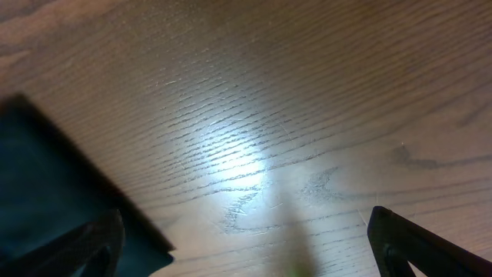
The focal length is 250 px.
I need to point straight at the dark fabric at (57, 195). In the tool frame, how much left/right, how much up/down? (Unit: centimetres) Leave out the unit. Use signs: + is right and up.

-18.1, -7.9

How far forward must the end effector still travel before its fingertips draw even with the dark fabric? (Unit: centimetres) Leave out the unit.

12.1

